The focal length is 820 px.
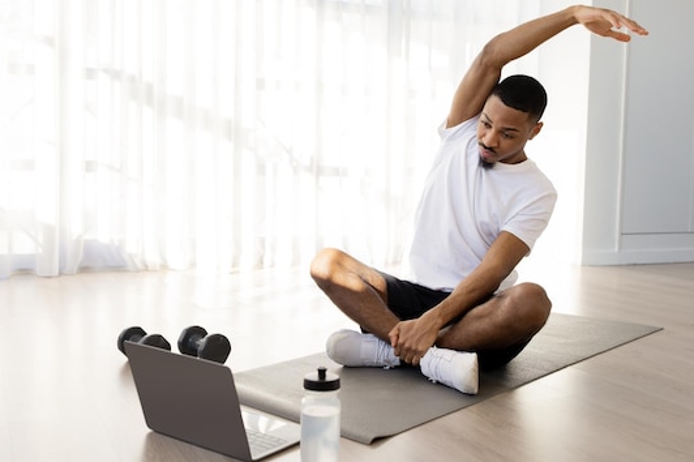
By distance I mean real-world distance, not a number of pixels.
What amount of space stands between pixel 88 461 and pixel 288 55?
3.11 meters

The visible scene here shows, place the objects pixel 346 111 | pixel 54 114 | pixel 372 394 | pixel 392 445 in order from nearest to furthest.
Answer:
pixel 392 445
pixel 372 394
pixel 54 114
pixel 346 111

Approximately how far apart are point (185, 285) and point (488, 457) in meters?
2.26

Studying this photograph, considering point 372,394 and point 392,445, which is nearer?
point 392,445

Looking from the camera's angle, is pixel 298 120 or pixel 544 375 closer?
pixel 544 375

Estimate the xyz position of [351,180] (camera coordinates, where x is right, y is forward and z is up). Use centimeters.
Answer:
(2, 447, 28)

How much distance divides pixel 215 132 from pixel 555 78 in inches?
83.5

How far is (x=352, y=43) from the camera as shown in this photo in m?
4.43

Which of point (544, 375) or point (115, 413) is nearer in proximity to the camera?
point (115, 413)

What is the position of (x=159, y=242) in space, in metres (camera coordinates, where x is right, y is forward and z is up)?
(-0.92, 4.01, -0.05)

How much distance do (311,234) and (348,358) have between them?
2.27 meters

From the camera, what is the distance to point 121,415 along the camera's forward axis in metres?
1.72

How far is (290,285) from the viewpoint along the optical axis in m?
3.67

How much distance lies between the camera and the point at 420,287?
2157mm

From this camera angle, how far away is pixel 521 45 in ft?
6.64

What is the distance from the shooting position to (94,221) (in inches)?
151

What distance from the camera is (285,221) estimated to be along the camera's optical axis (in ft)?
14.0

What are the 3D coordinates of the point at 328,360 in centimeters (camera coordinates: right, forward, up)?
(-5, 224, -36)

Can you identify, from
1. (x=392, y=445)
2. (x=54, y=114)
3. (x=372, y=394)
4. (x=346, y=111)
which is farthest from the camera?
(x=346, y=111)

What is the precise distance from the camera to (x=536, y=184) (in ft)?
6.69

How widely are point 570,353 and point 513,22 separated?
3.05 meters

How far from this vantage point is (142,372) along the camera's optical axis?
5.07 ft

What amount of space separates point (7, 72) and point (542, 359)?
8.73 ft
